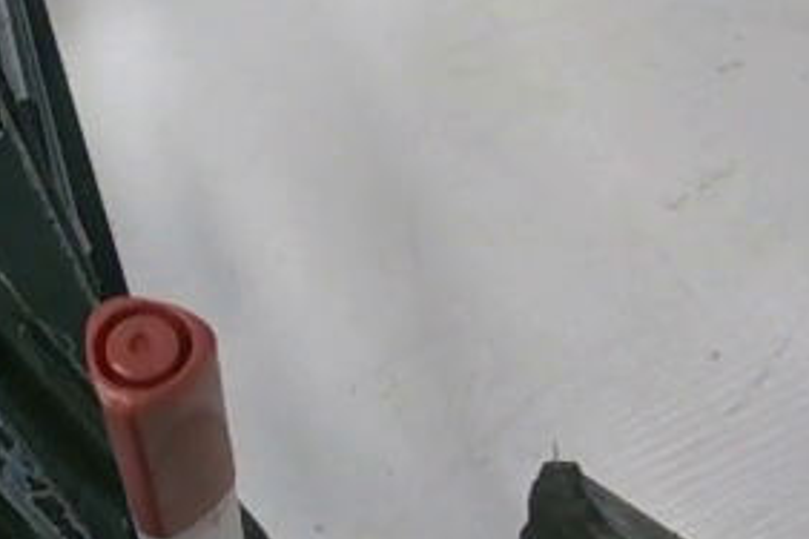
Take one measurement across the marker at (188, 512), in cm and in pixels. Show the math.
True span ≈ 1.1 cm
Edges: (135, 527), (237, 499)
Span in the image = √((237 − 135)² + (527 − 499)²) = 106 px
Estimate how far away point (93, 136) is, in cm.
55.8
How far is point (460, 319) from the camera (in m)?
0.408
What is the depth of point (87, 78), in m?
0.580
